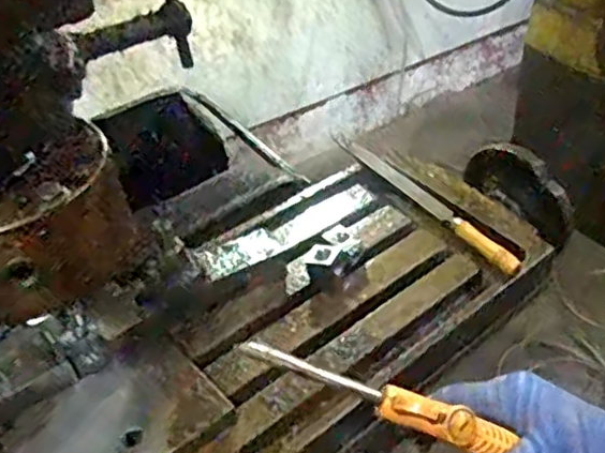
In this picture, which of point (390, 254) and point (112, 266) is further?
point (390, 254)

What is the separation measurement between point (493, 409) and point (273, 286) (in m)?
0.263

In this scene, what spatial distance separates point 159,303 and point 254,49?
143.1cm

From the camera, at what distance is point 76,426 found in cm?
53.4

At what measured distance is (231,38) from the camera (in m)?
1.850

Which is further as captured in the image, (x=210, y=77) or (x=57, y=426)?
(x=210, y=77)

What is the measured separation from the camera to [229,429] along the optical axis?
21.20 inches

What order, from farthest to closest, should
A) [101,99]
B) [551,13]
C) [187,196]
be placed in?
[101,99]
[551,13]
[187,196]

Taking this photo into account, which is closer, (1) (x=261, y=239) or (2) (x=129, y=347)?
(2) (x=129, y=347)

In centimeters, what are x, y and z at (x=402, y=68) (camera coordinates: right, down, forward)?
(33.7, -53.2, 226.4)

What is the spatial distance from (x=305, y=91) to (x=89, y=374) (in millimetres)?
1620

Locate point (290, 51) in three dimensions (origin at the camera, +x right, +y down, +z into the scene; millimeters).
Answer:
(-27, -496, 1976)

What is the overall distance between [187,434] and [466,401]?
0.212 m

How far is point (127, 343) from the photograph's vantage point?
57.1cm

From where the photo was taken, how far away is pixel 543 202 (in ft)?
2.429

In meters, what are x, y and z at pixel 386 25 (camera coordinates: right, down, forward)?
(0.268, -0.637, 2.143)

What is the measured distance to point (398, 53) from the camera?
222.3 centimetres

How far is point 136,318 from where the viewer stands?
56.6 cm

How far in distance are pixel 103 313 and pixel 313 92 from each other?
1642 mm

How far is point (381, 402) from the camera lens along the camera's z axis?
1.166ft

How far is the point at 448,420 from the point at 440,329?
0.252m

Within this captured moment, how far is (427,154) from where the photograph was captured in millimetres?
2456

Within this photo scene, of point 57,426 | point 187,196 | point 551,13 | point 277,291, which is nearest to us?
point 57,426
